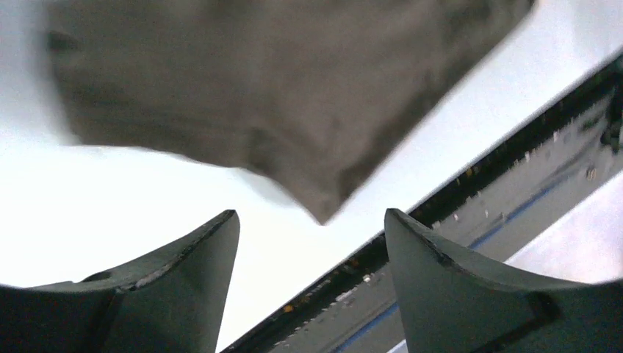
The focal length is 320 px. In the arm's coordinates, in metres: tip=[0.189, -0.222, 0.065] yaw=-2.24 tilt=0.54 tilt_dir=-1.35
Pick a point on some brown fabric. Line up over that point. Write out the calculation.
Brown fabric: at (282, 88)
Where the gripper would land: (286, 181)
Gap right in the image ≈ 0.003 m
Gap up in the image ≈ 0.051 m
Image right, in the arm's axes = (cos(yaw), sin(yaw)) = (cos(-2.24), sin(-2.24)) = (-0.620, -0.784)
Image up, in the arm's axes = (-sin(yaw), cos(yaw)) = (0.784, -0.620)
Move = gap right * image right + gap up * image up = 0.003 * (-0.620, -0.784) + 0.051 * (0.784, -0.620) = (0.038, -0.034) m
Goal = tip + move = (0.189, -0.222) + (0.038, -0.034) = (0.227, -0.256) m
Distance to move = sqrt(0.038^2 + (-0.034)^2) = 0.051 m
Lined up before the move (within 0.02 m)? 0.051 >= 0.02, so no
